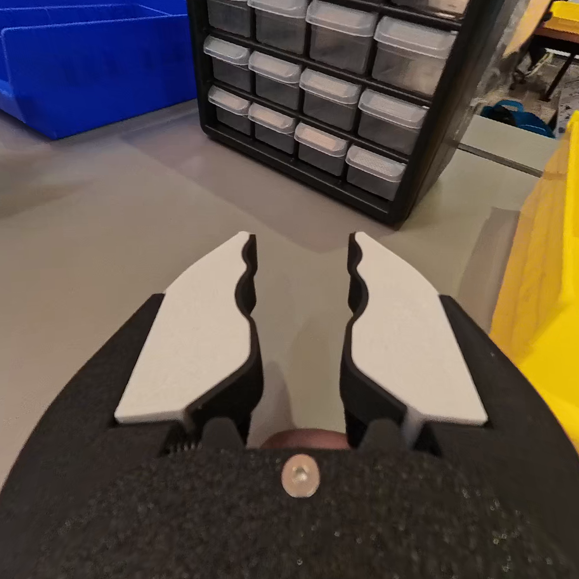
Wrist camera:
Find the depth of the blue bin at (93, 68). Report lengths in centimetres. Estimated at 32.0cm.
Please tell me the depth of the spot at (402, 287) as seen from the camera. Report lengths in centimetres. The spot at (402, 287) sits about 9.4cm away.
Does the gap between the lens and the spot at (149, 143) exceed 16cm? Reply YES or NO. YES.
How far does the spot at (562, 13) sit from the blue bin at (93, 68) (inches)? Around 90.9in, point to point.
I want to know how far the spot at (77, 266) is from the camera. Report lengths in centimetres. The depth is 23.2cm.
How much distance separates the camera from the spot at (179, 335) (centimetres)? Maybe 8.1cm.
